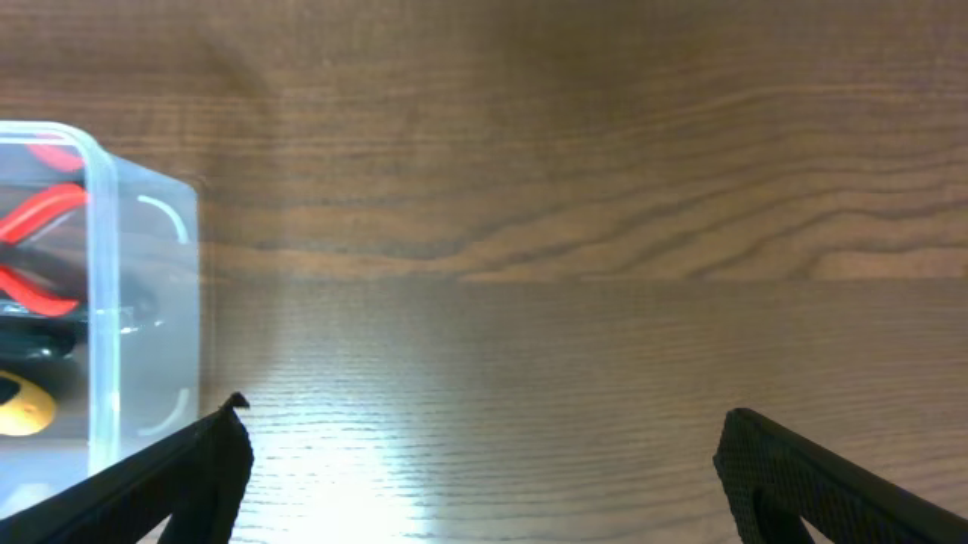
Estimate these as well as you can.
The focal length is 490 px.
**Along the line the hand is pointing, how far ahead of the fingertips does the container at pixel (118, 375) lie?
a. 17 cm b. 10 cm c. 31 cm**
b. 10 cm

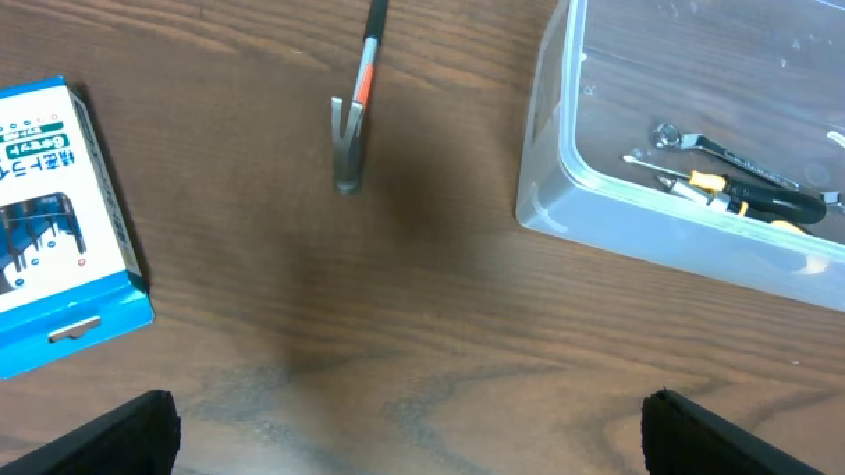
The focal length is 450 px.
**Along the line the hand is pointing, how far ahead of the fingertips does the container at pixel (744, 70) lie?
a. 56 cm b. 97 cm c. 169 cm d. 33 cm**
d. 33 cm

